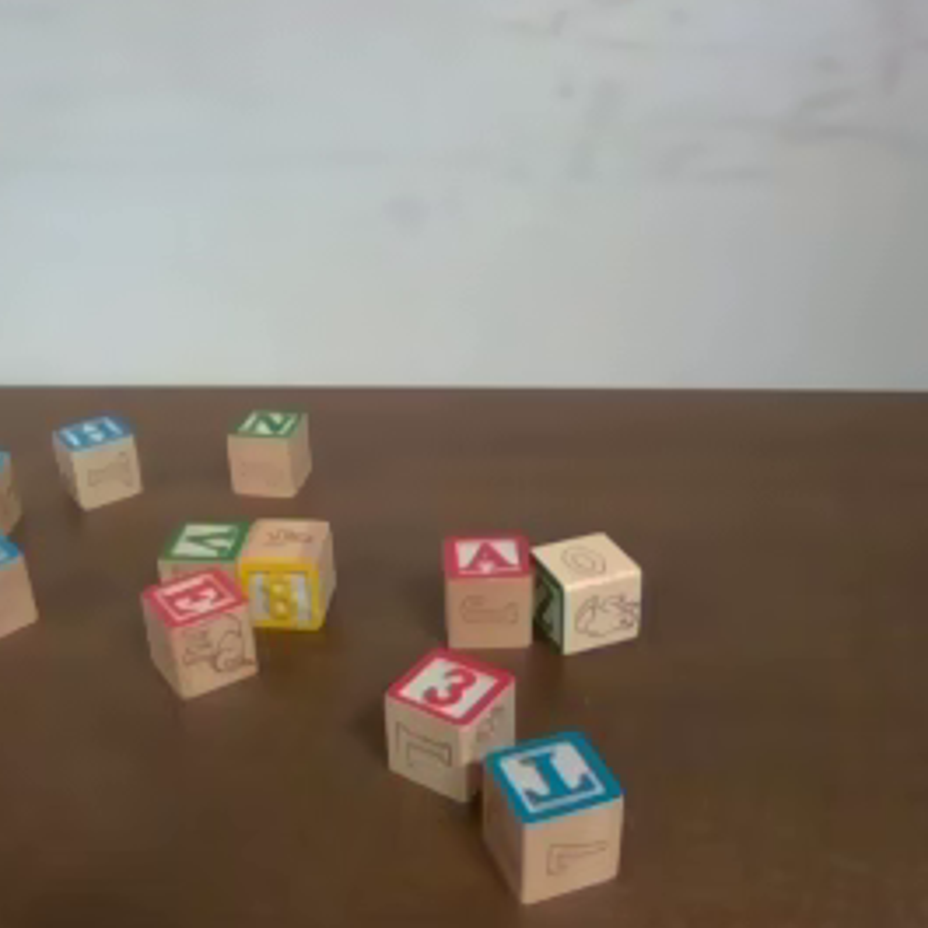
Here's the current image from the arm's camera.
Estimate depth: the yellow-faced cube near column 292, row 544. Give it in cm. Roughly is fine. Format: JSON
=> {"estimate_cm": 43}
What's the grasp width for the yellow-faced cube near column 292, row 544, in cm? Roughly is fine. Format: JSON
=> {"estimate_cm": 3}
